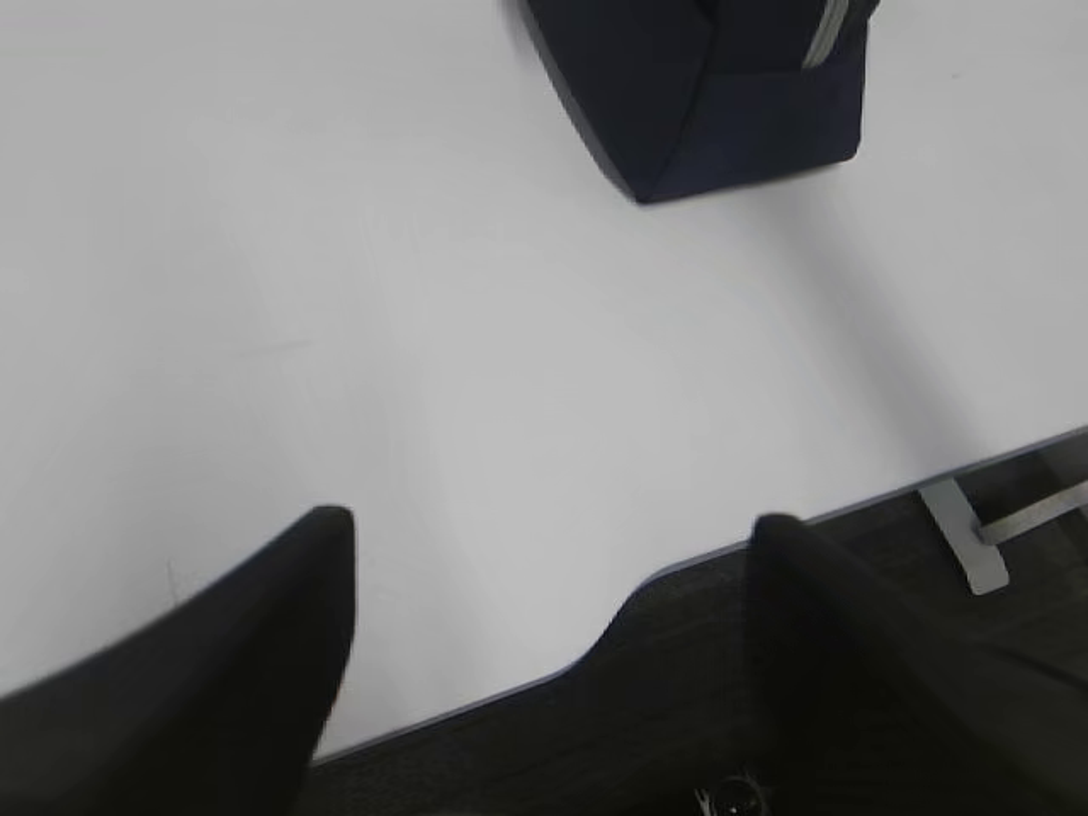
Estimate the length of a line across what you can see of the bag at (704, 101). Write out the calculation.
Actual span ≈ 16.1 cm
Edge pixels: (573, 101), (861, 101)
Span in pixels = 861 - 573 = 288 px
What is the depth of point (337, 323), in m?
0.42
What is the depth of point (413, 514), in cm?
37.5
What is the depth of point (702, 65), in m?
0.40
